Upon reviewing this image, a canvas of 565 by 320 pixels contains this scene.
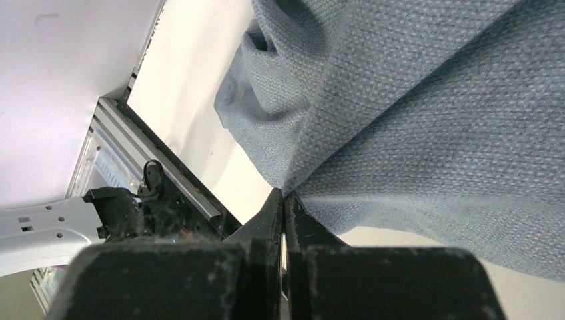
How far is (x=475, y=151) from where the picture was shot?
0.432ft

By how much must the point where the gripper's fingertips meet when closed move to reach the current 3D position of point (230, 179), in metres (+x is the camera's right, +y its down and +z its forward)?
(-0.079, 0.010, 0.273)

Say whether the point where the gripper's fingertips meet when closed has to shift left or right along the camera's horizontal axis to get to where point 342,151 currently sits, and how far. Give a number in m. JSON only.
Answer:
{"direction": "right", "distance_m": 0.029}

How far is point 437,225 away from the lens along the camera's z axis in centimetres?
22.6

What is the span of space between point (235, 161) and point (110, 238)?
18.0 centimetres

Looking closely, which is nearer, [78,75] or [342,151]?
[342,151]

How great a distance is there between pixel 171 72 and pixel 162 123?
87 mm

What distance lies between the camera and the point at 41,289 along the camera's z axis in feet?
2.409

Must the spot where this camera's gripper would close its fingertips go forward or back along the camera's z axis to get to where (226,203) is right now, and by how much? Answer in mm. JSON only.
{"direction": "forward", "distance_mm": 278}

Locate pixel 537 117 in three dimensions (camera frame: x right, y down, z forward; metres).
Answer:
(0.106, -0.018, 0.119)

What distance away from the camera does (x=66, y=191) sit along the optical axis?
659 millimetres

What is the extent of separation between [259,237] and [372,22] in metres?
0.097

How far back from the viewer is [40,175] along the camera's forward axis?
0.592 m

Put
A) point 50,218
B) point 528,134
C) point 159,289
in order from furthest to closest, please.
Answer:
point 50,218 > point 528,134 > point 159,289

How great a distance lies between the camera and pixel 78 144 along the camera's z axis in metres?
0.611

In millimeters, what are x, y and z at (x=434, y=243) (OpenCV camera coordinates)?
(151, 84, 289)

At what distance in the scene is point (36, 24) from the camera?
1.446 feet

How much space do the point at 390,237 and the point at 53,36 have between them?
1.942ft

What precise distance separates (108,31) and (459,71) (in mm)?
593

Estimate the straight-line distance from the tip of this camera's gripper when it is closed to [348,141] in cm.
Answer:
4.3

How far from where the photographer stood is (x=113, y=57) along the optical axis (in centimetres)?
55.2

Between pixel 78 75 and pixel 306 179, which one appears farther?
pixel 78 75

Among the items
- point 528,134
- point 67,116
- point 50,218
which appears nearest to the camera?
point 528,134

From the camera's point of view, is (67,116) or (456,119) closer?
(456,119)

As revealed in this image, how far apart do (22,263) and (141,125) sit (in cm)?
29.5

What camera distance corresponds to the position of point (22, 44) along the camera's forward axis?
1.455ft

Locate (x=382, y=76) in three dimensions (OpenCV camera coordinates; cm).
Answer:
(4.1, -3.6, 12.2)
